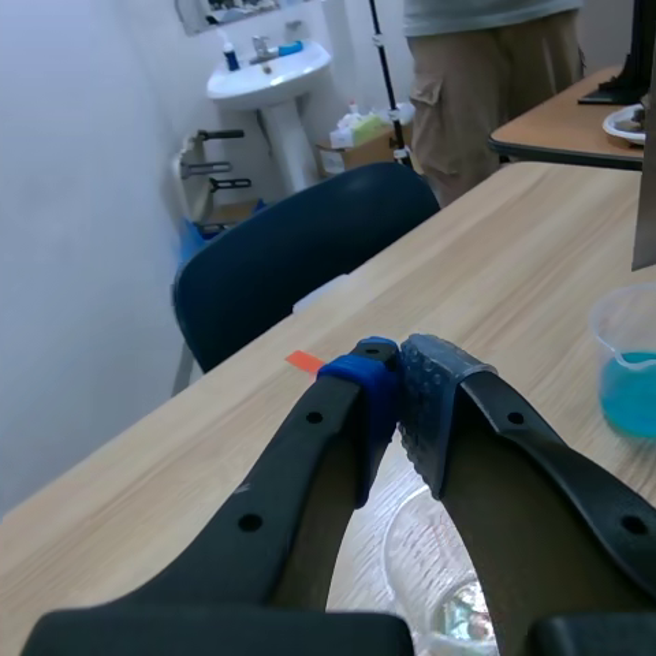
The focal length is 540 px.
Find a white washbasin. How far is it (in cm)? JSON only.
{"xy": [272, 82], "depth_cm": 231.1}
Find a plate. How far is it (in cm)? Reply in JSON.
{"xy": [623, 115], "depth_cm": 85.2}
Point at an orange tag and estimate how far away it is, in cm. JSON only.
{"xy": [308, 362], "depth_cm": 58.3}
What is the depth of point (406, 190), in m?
0.810
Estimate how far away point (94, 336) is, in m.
1.260
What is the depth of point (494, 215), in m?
0.750
